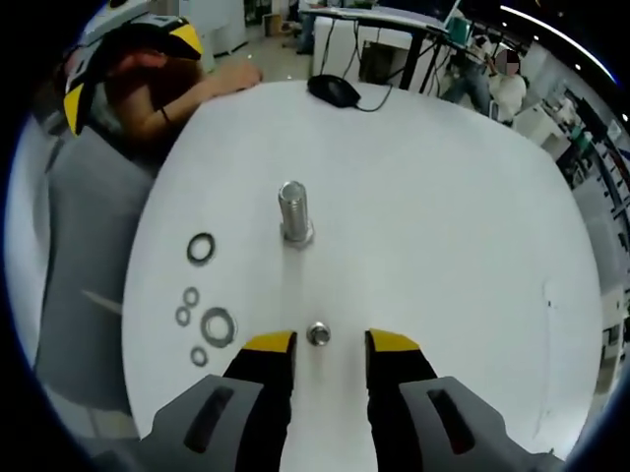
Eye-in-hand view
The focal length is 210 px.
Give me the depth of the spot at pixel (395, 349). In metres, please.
I'd estimate 0.080 metres.
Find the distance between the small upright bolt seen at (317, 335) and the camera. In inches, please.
Around 6.2 inches.
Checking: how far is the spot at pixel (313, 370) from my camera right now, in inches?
It's roughly 5.8 inches from the lens.
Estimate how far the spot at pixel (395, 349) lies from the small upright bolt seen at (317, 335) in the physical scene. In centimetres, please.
I get 9.1 centimetres.
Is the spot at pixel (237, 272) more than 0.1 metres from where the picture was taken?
Yep
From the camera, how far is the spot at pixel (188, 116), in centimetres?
The depth is 31.4 centimetres.
